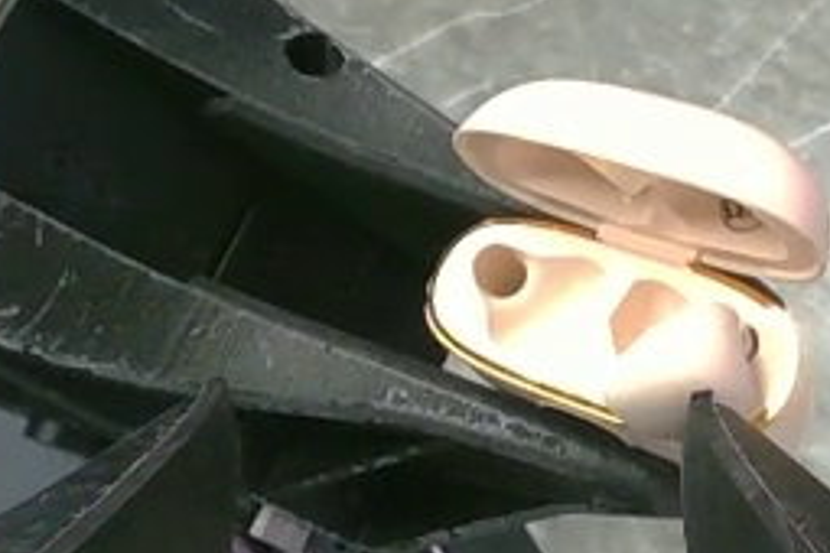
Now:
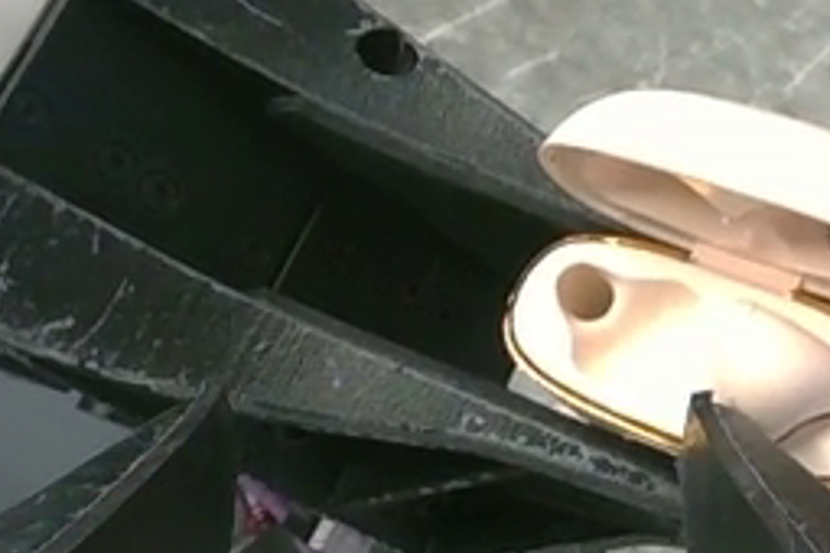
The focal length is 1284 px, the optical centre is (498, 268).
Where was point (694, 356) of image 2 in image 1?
[601, 324]
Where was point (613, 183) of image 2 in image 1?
[524, 168]
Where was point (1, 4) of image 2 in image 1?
out of view
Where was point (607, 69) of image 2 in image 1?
hidden
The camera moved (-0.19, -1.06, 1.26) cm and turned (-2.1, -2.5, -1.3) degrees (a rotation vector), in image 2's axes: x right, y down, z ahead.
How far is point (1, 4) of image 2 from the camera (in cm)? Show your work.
Match in image 1: out of view, so can't triangulate
Depth ≈ 19.8 cm
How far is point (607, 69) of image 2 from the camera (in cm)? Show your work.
Match in image 1: hidden, so can't triangulate
Depth ≈ 58.3 cm
